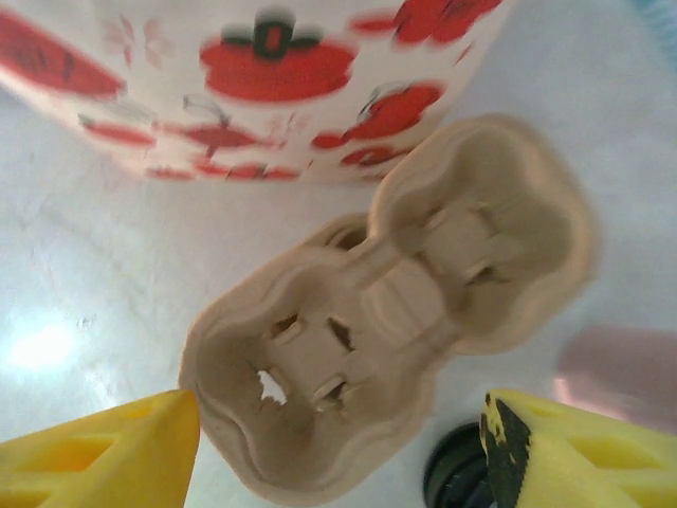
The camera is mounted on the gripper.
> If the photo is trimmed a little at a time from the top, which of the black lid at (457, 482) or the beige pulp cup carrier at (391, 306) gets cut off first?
the beige pulp cup carrier
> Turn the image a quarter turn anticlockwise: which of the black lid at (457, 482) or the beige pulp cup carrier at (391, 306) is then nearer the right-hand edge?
the black lid
